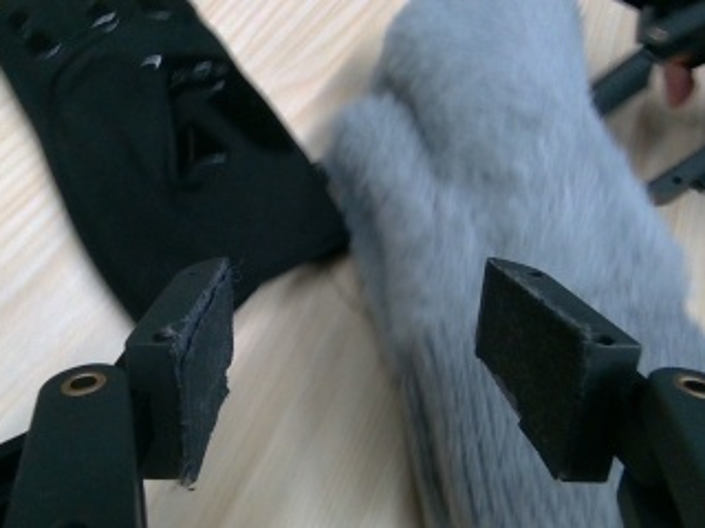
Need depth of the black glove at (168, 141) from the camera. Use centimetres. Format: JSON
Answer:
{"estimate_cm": 18.7}
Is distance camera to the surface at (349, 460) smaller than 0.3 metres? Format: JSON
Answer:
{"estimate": true}
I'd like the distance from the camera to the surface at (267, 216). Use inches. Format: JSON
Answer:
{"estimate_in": 7.4}
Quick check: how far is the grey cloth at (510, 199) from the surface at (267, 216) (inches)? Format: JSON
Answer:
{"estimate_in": 3.6}
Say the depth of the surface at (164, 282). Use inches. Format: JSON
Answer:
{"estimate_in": 6.5}
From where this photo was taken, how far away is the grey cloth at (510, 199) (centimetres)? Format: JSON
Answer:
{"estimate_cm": 18.0}
